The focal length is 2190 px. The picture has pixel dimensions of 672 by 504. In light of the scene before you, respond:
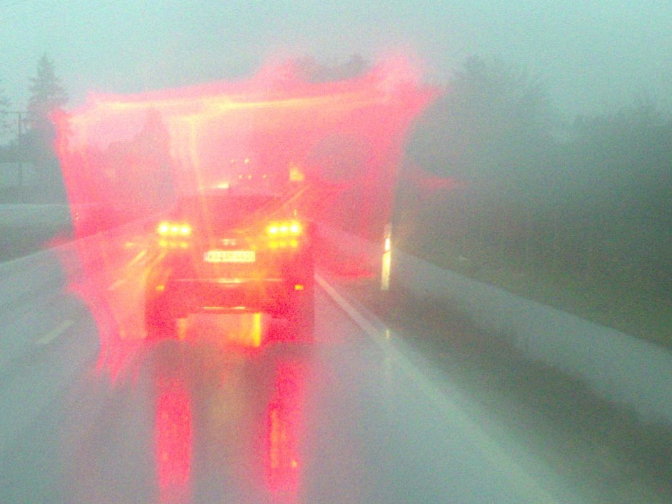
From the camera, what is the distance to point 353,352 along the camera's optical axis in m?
21.5

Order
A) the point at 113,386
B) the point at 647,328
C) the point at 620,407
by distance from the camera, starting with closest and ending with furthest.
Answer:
the point at 620,407
the point at 113,386
the point at 647,328

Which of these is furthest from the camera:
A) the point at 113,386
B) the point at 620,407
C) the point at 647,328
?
the point at 647,328

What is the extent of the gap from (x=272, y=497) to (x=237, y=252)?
2.41m

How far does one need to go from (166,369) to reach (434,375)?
4.36m

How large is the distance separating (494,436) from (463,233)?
20834 millimetres

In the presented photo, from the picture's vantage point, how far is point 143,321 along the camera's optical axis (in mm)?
21476

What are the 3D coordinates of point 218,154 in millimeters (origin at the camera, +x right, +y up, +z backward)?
(-1154, 956, -21435)

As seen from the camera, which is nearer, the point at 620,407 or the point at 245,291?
the point at 620,407

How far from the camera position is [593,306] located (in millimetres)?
34699

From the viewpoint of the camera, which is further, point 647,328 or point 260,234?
point 647,328

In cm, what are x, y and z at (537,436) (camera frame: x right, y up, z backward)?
(133, -121, -1450)

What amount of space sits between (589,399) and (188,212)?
5447 millimetres

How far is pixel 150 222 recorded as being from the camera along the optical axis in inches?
845

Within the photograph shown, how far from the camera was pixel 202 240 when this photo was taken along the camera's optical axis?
21451mm

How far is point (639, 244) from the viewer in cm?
4171

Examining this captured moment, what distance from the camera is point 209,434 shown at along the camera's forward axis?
21446 millimetres

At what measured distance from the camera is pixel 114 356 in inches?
848

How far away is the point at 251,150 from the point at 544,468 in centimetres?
970

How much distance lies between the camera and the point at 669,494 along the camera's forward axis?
39.0 ft

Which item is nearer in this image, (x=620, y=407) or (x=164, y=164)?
(x=620, y=407)

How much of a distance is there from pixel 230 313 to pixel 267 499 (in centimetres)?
184

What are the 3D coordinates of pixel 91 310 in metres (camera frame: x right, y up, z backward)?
(-2.42, -0.58, -21.60)
